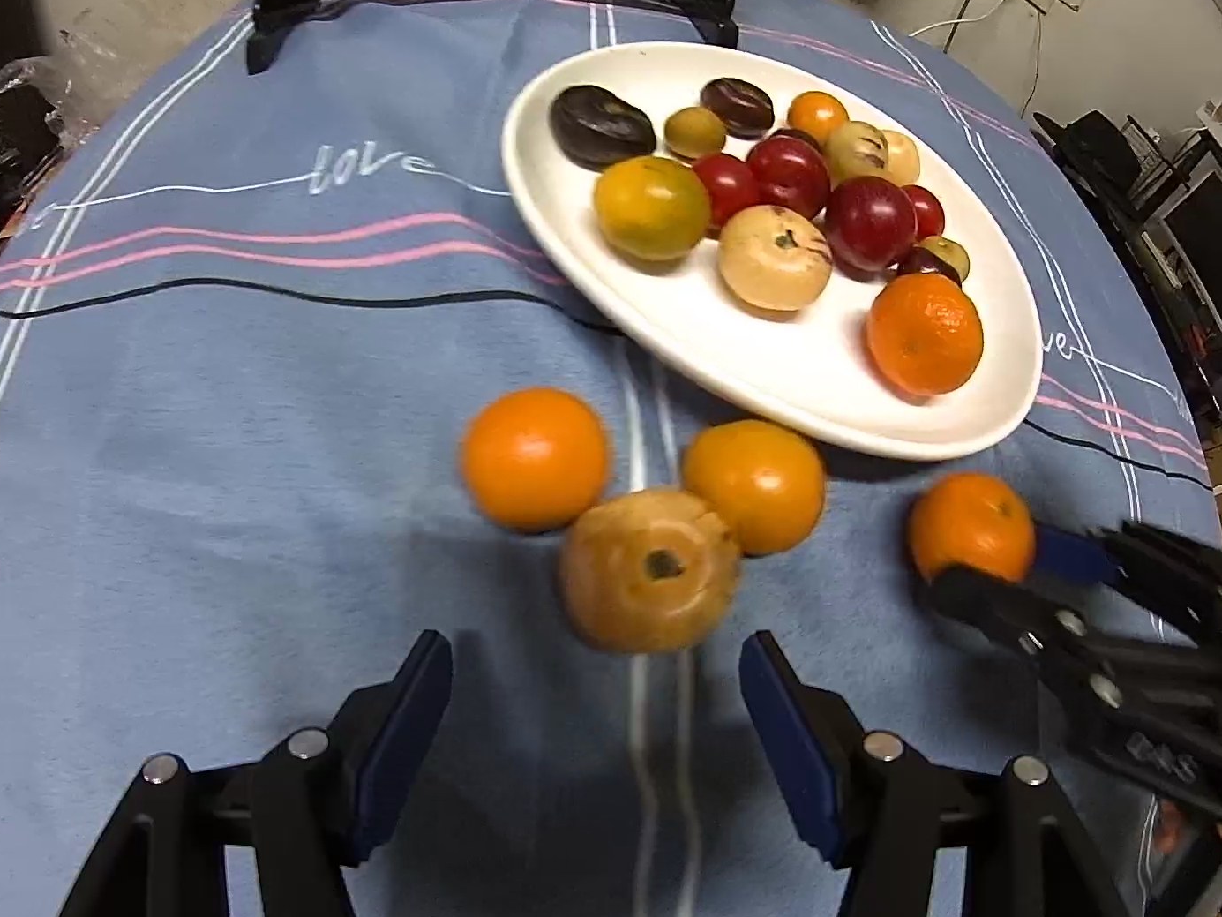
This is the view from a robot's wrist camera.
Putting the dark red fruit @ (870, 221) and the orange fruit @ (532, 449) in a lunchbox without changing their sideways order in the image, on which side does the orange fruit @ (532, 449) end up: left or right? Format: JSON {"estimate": "left"}
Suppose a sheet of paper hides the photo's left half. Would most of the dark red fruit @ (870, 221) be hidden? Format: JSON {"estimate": "no"}
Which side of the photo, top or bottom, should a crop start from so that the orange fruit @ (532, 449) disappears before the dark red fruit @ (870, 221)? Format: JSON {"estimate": "bottom"}
